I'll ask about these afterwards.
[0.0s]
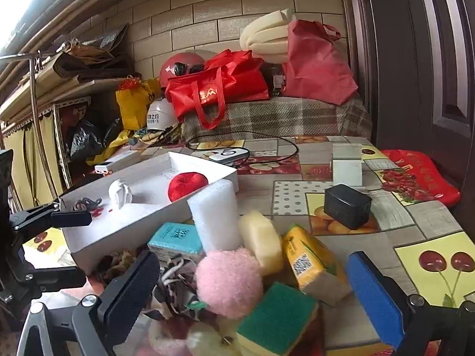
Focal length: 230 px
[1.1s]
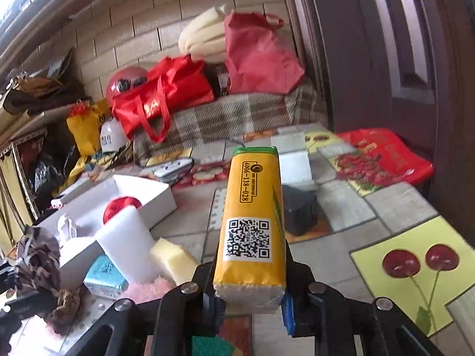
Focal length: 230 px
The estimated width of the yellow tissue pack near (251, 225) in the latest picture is 2.3 centimetres.
